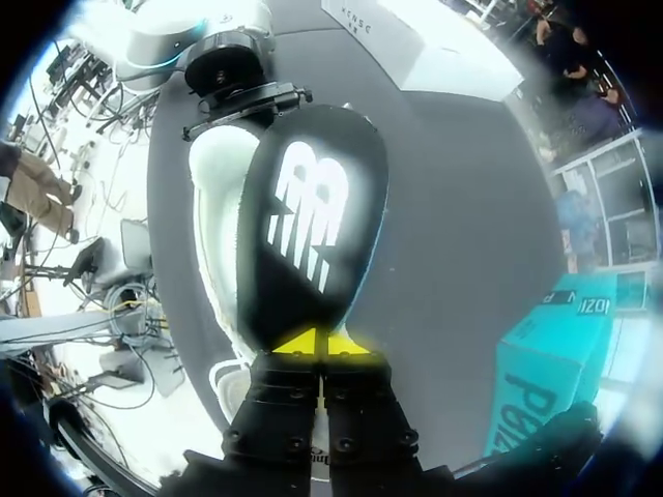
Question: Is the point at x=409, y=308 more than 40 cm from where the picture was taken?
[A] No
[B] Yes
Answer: A

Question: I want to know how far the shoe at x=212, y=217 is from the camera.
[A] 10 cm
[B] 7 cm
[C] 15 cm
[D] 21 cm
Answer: C

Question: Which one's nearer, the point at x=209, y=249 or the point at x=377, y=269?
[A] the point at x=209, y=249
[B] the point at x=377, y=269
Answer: A

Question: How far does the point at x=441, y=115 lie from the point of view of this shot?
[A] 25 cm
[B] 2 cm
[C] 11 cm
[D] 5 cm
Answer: A

